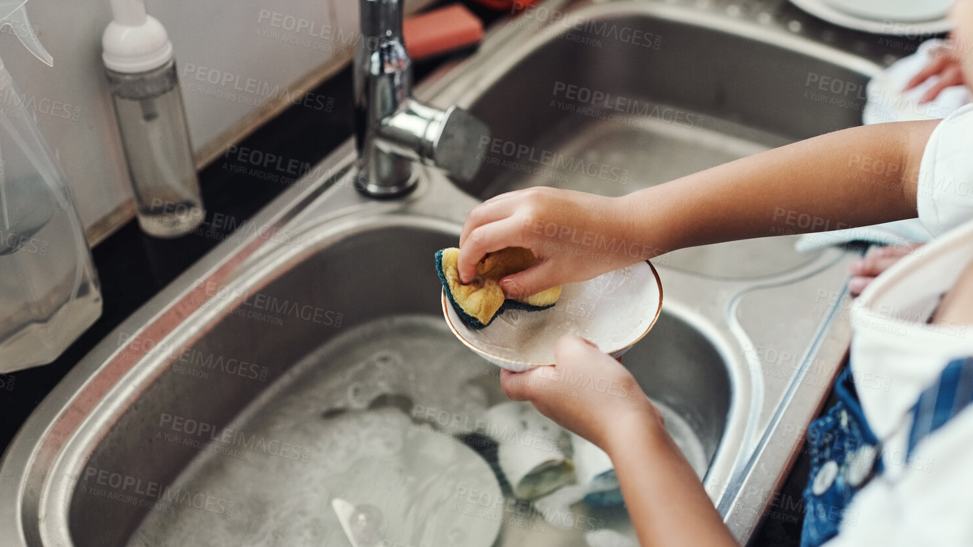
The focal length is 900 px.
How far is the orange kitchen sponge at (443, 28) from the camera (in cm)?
110.5
